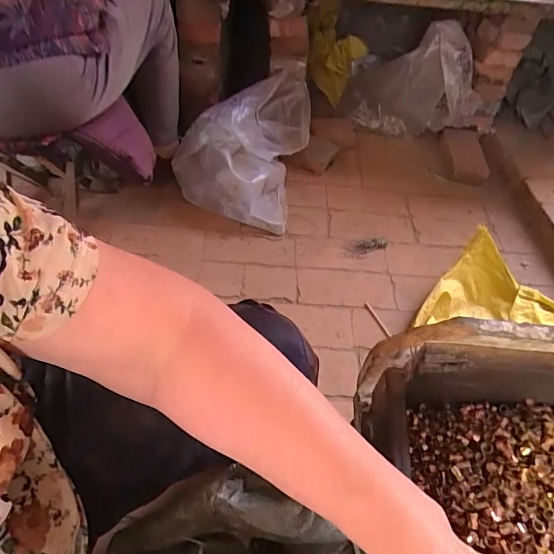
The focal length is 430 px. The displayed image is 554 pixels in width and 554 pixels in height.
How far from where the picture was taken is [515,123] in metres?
1.459

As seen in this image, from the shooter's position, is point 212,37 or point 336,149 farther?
point 336,149

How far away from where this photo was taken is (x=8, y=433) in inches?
10.44

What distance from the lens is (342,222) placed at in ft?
3.781

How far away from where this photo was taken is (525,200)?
1.216 m

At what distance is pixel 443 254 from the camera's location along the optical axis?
1134 mm

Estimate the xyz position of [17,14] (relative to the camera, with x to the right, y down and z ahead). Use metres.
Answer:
(-0.345, -0.349, 0.569)

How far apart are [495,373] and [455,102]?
1174 millimetres

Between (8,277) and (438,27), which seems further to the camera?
(438,27)

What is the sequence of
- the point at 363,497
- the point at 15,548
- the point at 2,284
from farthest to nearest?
the point at 15,548, the point at 363,497, the point at 2,284

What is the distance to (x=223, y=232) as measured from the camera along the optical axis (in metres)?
1.067

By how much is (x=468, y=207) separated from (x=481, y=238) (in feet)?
0.846

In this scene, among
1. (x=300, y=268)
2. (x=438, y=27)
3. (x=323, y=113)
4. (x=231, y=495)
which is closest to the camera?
(x=231, y=495)

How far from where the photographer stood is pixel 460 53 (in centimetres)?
119.0

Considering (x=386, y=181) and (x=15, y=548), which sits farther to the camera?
(x=386, y=181)

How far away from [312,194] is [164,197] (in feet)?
1.312

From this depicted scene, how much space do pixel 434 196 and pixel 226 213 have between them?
63.2 cm

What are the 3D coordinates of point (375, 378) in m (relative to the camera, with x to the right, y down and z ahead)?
(0.092, 0.095, 0.400)

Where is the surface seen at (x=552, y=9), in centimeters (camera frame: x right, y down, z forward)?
(70.6, -68.4, 109.7)

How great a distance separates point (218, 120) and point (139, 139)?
0.233 metres

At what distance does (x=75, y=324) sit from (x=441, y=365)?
26.8 cm

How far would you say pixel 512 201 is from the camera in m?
1.230

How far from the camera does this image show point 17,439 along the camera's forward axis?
272 millimetres
